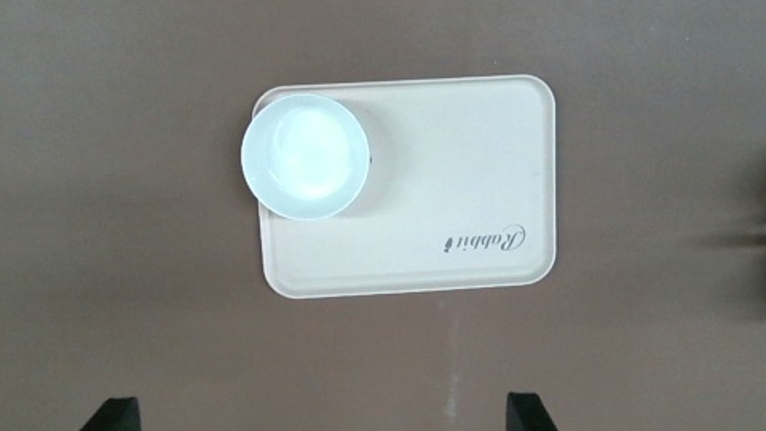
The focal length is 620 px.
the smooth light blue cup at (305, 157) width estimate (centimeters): 12.0
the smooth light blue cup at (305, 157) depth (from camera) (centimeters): 61.2
